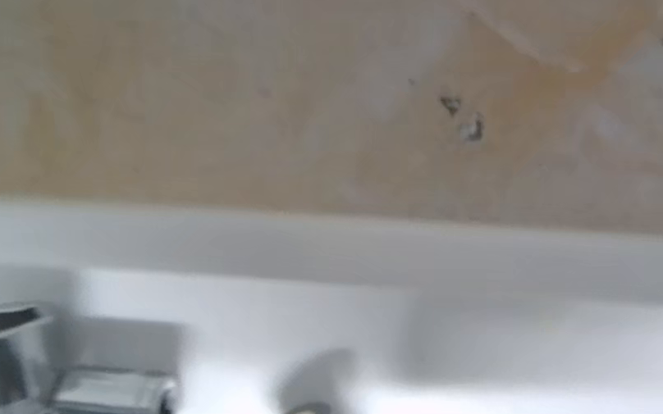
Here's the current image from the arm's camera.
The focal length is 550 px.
Input: i need the depth for the point at <364, 214>
Output: About 11.6 cm
Input: i need the depth for the point at <553, 378>
Output: About 11.5 cm
Input: i need the depth for the point at <274, 377>
Output: About 12.0 cm
Input: i need the depth for the point at <477, 202>
Output: About 11.4 cm
Input: i need the depth for the point at <371, 16>
Output: About 11.2 cm
